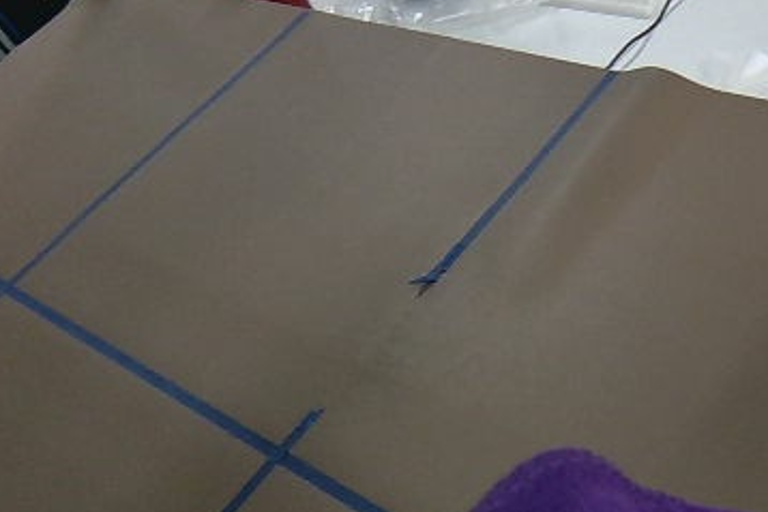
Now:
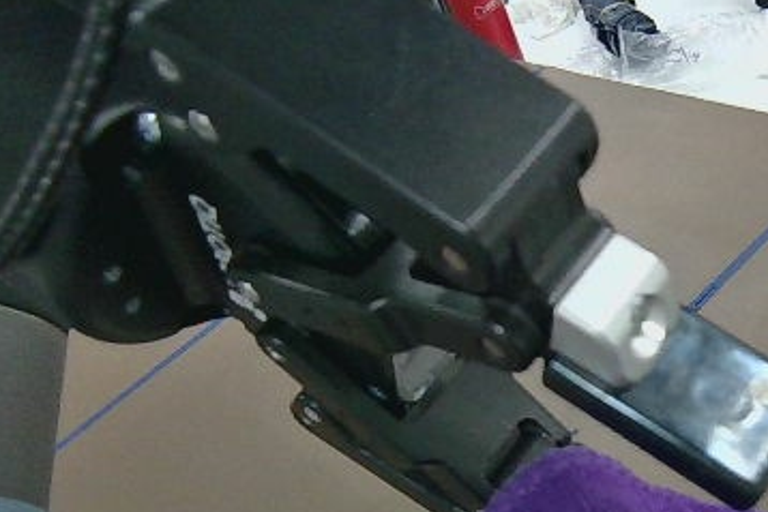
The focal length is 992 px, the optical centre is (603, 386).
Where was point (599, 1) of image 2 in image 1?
out of view
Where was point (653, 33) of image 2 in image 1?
out of view
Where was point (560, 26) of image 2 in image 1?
out of view
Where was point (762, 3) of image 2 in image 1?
out of view
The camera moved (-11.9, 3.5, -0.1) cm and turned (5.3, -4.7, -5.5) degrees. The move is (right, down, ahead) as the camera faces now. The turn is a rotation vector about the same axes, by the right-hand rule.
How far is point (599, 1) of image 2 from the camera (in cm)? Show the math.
Same point in image 1: out of view, so can't triangulate
Depth ≈ 128.8 cm
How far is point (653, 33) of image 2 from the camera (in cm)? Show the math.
Same point in image 1: out of view, so can't triangulate
Depth ≈ 120.4 cm
